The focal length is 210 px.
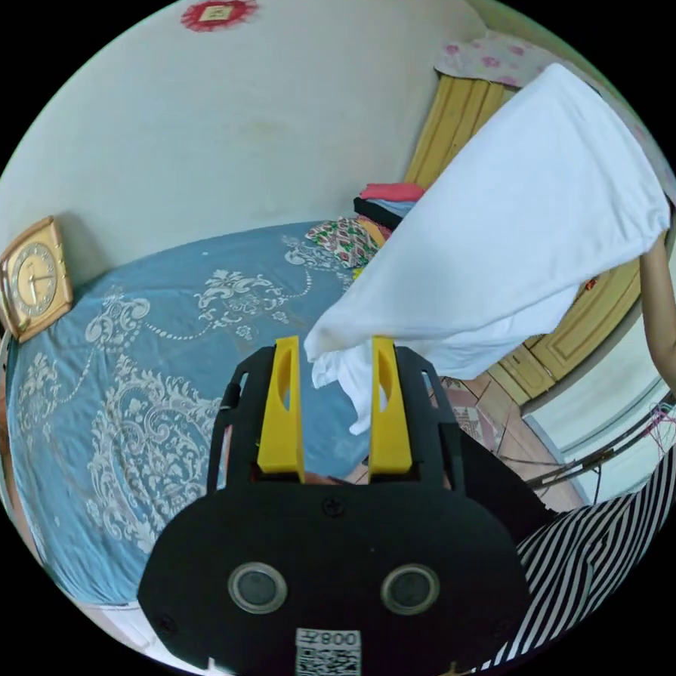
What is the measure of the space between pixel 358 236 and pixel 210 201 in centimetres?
75.1

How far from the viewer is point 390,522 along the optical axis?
41 mm

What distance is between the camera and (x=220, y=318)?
1.922 feet

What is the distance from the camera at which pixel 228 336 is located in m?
0.55

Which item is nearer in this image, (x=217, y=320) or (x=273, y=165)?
(x=217, y=320)

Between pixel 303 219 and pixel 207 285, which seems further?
pixel 303 219

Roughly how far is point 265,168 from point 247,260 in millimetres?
508

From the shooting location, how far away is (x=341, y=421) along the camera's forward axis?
0.46m

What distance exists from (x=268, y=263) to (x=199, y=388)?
1.903 ft

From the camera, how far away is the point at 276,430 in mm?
70

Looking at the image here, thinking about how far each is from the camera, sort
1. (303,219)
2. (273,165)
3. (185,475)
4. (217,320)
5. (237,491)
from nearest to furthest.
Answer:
(237,491) → (185,475) → (217,320) → (273,165) → (303,219)

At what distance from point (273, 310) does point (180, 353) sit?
306mm

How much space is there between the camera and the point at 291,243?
98.2 cm

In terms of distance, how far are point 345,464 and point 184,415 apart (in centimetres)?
37.5

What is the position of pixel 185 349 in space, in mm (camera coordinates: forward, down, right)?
(488, 27, -414)

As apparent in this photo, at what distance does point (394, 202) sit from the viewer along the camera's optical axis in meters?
1.07

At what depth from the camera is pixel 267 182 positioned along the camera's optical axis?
876 millimetres

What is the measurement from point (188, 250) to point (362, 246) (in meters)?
0.84

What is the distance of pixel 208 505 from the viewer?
1.61 inches

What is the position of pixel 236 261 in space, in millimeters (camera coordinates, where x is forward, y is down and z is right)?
(792, -319, -417)

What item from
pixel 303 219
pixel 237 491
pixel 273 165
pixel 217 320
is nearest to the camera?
pixel 237 491

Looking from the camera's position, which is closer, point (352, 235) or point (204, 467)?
point (204, 467)

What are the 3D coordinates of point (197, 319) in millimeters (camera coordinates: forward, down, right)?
(561, -61, -426)
